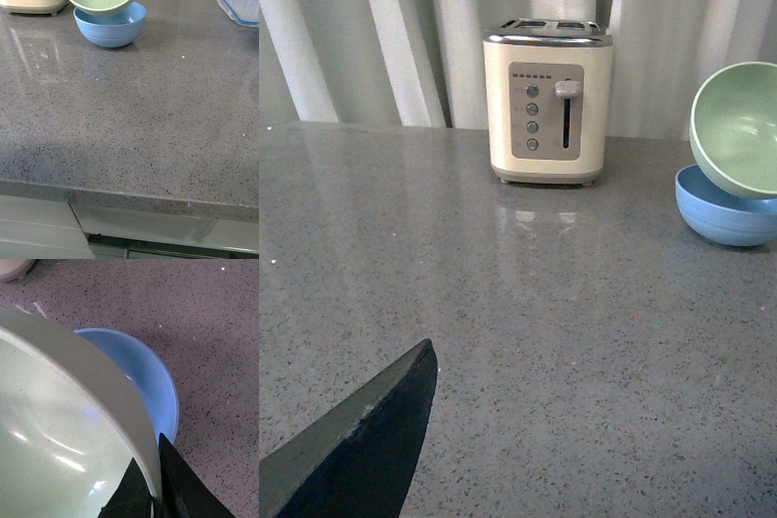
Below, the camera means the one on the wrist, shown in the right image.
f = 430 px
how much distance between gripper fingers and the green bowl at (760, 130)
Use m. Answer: 0.446 m.
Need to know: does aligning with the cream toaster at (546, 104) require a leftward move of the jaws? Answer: Yes.
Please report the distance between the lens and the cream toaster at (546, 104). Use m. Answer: 0.496 m.
